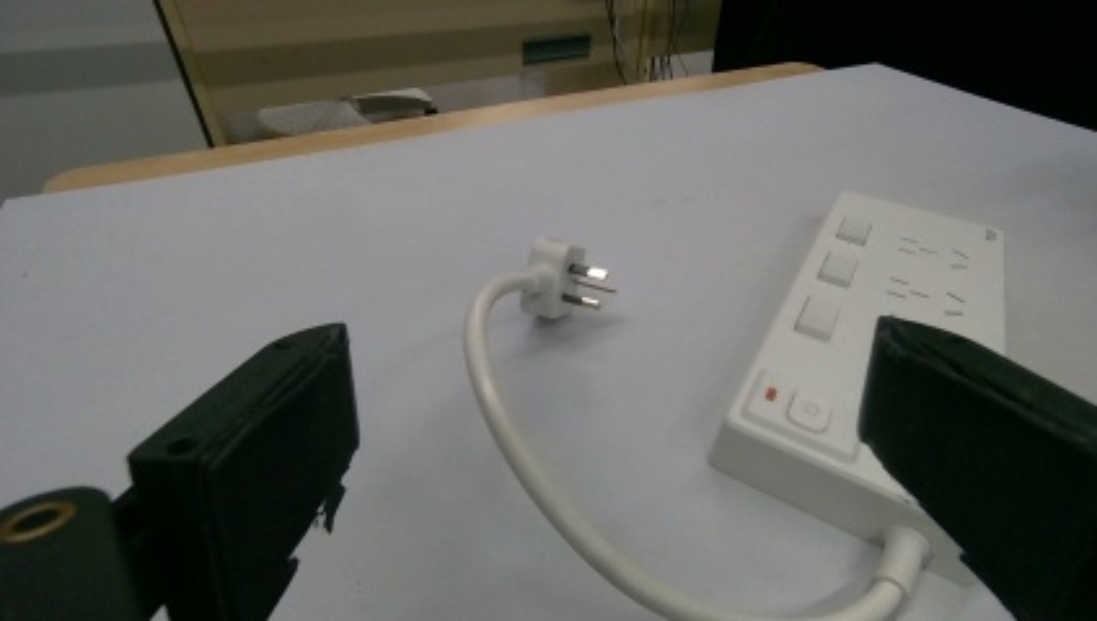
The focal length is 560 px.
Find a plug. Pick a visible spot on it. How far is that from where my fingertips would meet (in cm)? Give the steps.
Where the fingertips would meet: pixel (596, 348), depth: about 11.4 cm
Plug: pixel (565, 275), depth: about 24.9 cm
Forward = object depth - fingertip depth = 24.9 - 11.4 = 13.5 cm
Right of the fingertips: about -0.2 cm
Down from the fingertips: about -2.3 cm
Straight-line distance = sqrt(forward^2 + right^2 + down^2) = sqrt(13.5^2 + (-0.2)^2 + (-2.3)^2) = 13.7 cm
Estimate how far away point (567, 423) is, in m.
0.22
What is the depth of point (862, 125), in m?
0.48
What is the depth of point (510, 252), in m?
0.32
